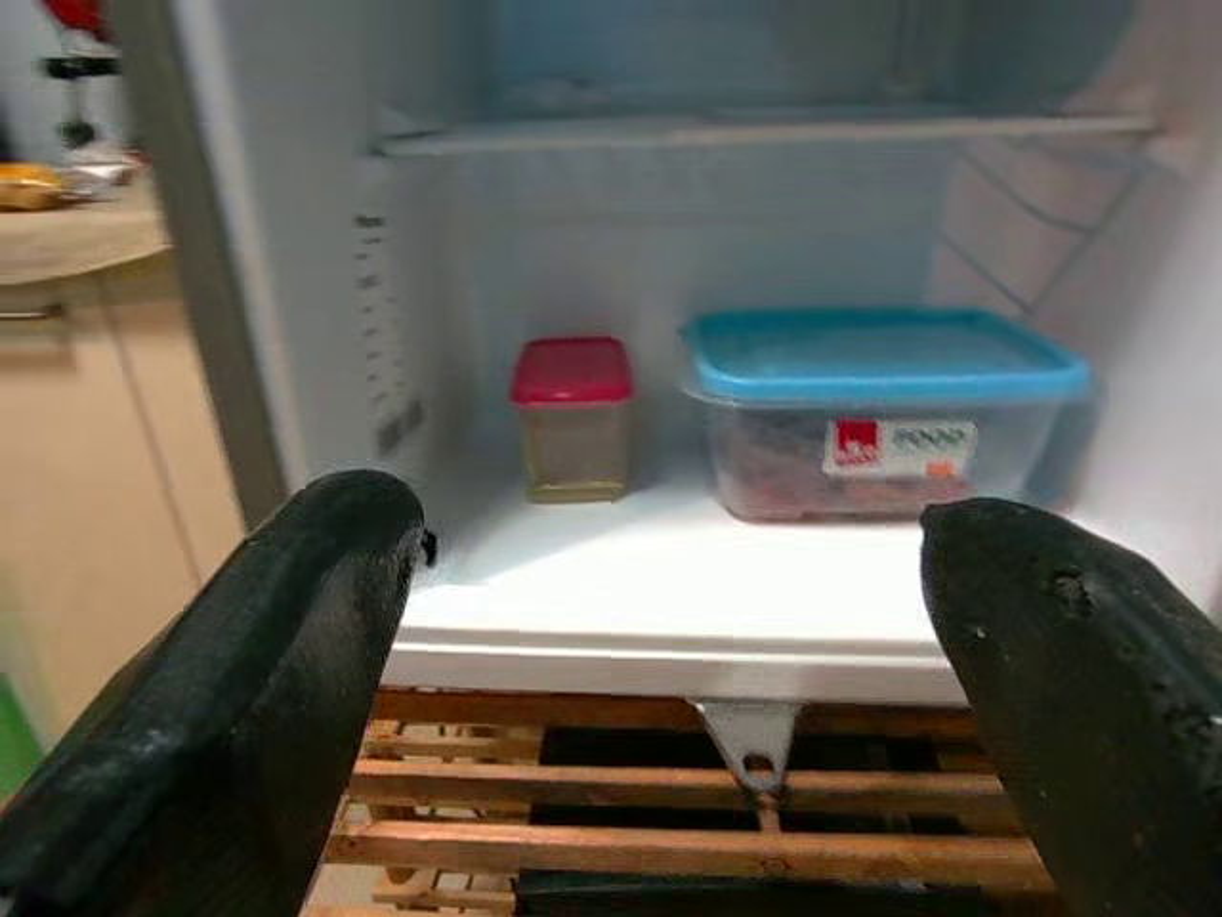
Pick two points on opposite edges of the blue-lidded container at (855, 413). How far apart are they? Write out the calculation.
Real span ≈ 16.3 cm
Opposite edges: (708, 418), (1063, 407)
Apparent span = √((1063 − 708)² + (418 − 407)²) = 355 px
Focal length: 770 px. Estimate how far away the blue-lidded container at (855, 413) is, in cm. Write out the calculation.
Distance = focal length × real span ÷ apparent span = 770 × 16.3 ÷ 355 = 35.4 cm
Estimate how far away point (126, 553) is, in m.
0.875
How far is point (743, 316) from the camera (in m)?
0.458
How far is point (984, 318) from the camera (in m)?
0.435
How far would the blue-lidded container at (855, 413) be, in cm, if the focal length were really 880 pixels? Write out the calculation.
Distance = focal length × real span ÷ apparent span = 880 × 16.3 ÷ 355 = 40.4 cm
